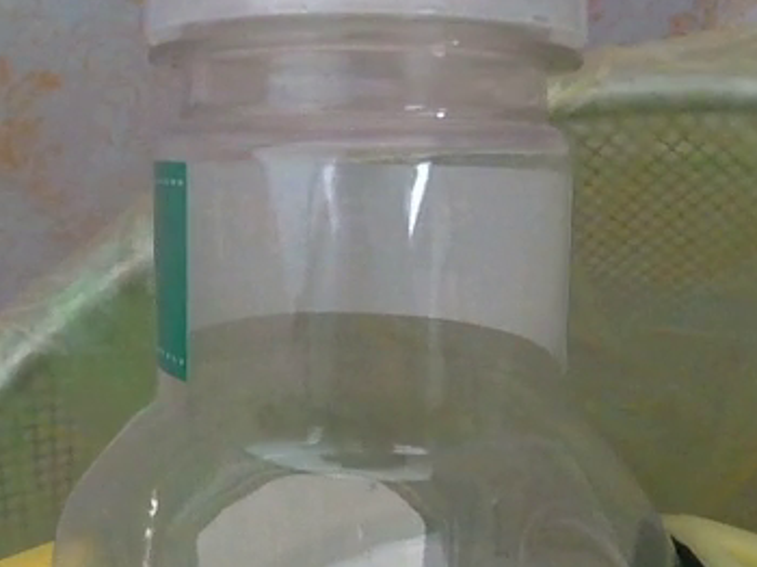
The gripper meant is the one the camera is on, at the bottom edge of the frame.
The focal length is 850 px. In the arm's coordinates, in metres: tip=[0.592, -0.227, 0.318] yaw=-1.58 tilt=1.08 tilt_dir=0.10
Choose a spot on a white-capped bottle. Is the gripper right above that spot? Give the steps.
White-capped bottle: pixel (364, 548)
Going straight down, the gripper lands at: (376, 563)
Error right in the picture ~ 0.005 m
Error up in the picture ~ -0.005 m
Picture right, in the arm's axes = (cos(yaw), sin(yaw)) = (cos(-1.58), sin(-1.58)) = (-0.009, -1.000)
Picture up, in the arm's axes = (-sin(yaw), cos(yaw)) = (1.000, -0.009)
Move = error right * picture right + error up * picture up = 0.005 * (-0.009, -1.000) + (-0.005) * (1.000, -0.009) = (-0.005, -0.005) m
Target = tip + move = (0.592, -0.227) + (-0.005, -0.005) = (0.587, -0.232) m
Length of the move = sqrt((-0.005)**2 + (-0.005)**2) = 0.007 m
Lined up (within 0.02 m)? 0.007 < 0.02, so yes
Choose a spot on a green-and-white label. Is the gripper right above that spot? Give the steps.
Green-and-white label: pixel (171, 176)
Going straight down, the gripper lands at: (376, 563)
Error right in the picture ~ -0.013 m
Error up in the picture ~ 0.031 m
Picture right, in the arm's axes = (cos(yaw), sin(yaw)) = (cos(-1.58), sin(-1.58)) = (-0.009, -1.000)
Picture up, in the arm's axes = (-sin(yaw), cos(yaw)) = (1.000, -0.009)
Move = error right * picture right + error up * picture up = -0.013 * (-0.009, -1.000) + 0.031 * (1.000, -0.009) = (0.031, 0.013) m
Target = tip + move = (0.592, -0.227) + (0.031, 0.013) = (0.623, -0.214) m
Length of the move = sqrt(0.031**2 + 0.013**2) = 0.034 m
Lined up (within 0.02 m)? 0.034 >= 0.02, so no
